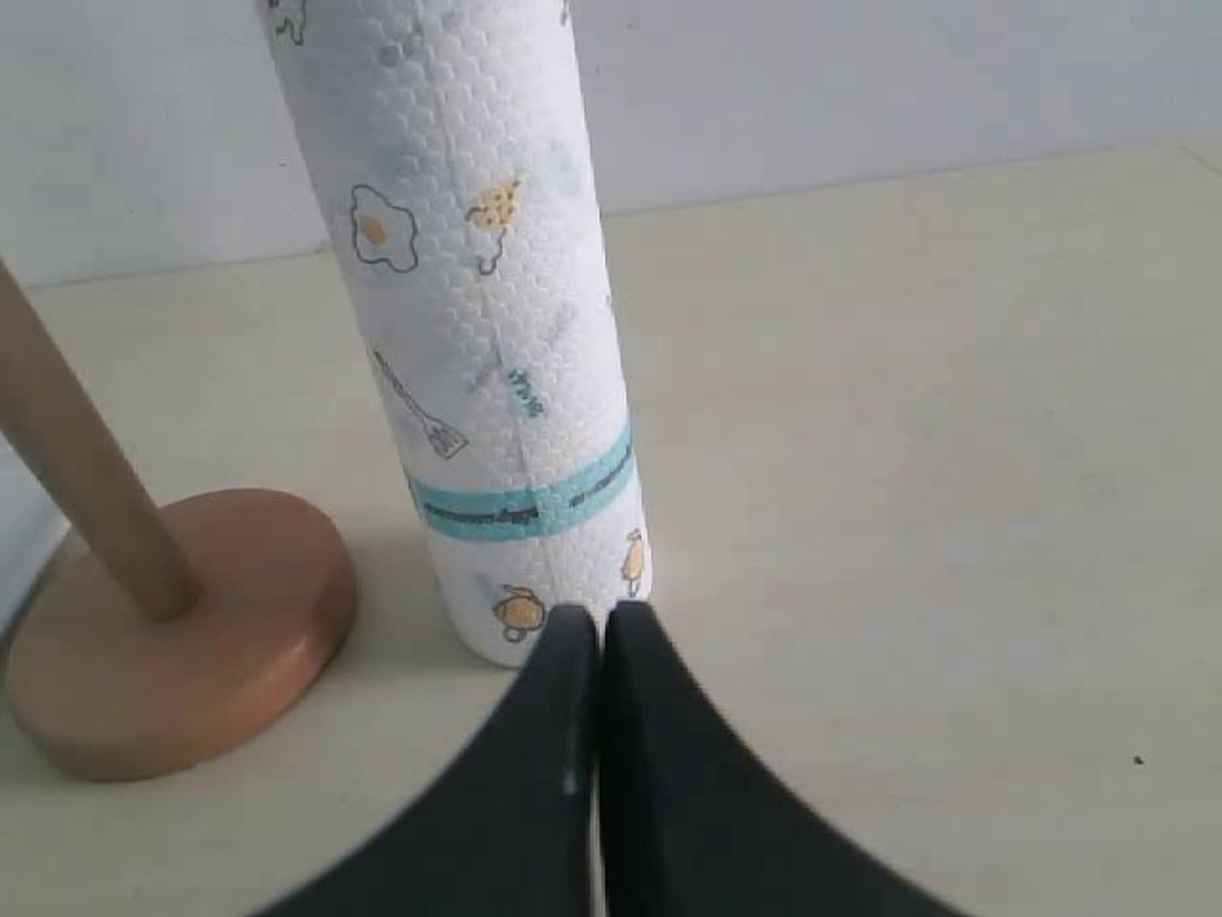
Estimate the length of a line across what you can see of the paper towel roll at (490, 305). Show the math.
Physical size ≈ 7.4 cm
Endpoints: (368, 337), (606, 276)
Apparent size = √((606 − 368)² + (337 − 276)²) = 246 px
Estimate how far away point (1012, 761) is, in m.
0.290
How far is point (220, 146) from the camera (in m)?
0.659
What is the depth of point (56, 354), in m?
0.294
